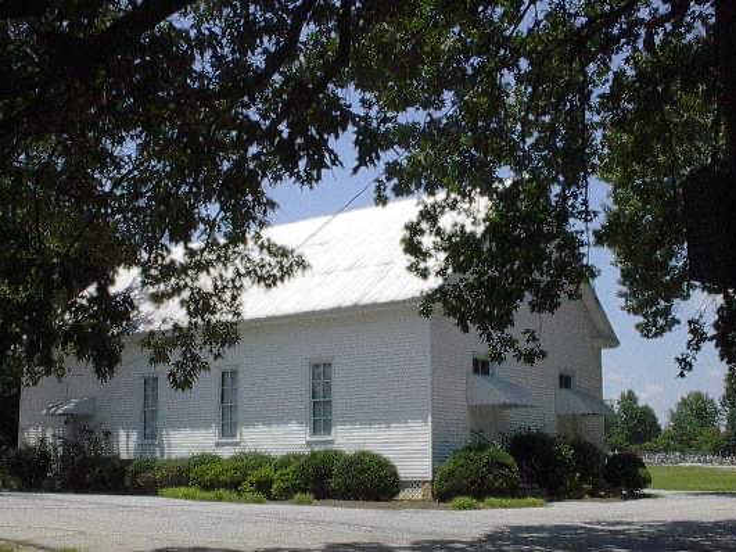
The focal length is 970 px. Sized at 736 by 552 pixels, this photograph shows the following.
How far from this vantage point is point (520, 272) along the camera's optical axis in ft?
42.6

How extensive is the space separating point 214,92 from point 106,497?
1697cm

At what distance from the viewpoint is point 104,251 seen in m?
12.4

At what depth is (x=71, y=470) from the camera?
3013 cm

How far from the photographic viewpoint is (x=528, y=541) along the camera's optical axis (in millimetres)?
13704

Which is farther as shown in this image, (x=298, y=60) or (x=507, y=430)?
(x=507, y=430)

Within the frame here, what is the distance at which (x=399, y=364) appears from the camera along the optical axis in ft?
80.6

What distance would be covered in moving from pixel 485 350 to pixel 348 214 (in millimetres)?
7837

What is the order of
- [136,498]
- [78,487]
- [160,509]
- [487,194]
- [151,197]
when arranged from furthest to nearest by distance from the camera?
1. [78,487]
2. [136,498]
3. [160,509]
4. [487,194]
5. [151,197]

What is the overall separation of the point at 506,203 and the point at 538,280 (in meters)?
1.19

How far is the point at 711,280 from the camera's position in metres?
6.64

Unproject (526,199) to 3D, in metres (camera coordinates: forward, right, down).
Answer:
(13.08, 2.13, -1.04)

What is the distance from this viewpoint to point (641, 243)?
718 inches

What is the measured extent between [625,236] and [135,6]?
1021cm

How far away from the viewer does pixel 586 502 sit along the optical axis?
78.5ft

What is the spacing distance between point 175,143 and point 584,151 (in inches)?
222

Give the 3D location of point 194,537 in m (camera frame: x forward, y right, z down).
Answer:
(13.47, -2.42, 3.64)

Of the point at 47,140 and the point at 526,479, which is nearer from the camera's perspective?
the point at 47,140

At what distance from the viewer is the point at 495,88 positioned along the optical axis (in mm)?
14214

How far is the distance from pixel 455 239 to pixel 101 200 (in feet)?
17.5

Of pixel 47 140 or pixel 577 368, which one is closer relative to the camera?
pixel 47 140

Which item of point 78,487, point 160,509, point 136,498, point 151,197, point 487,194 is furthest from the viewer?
point 78,487

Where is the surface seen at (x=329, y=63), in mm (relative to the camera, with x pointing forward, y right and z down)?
(11971, -480, -2633)
